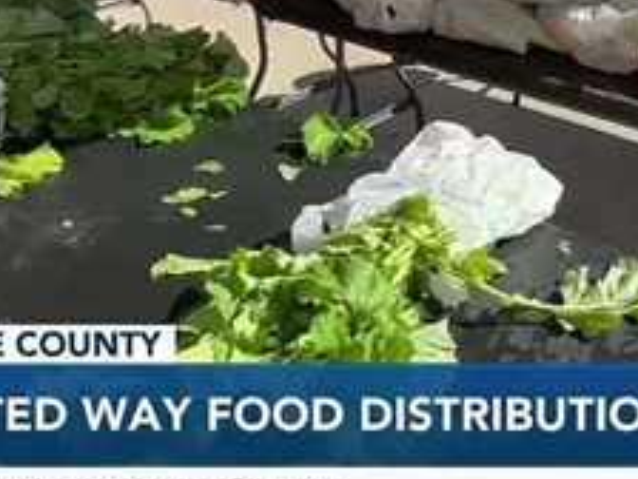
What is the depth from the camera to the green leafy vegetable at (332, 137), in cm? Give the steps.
Edges: (299, 137), (373, 137)
Real size across the view: about 14.0 cm
Apparent size = 373 - 299 = 74 px
Focal length: about 1010 px
Distance from the camera = focal length * real size / apparent size = 1010 * 14.0 / 74 = 191.1 cm
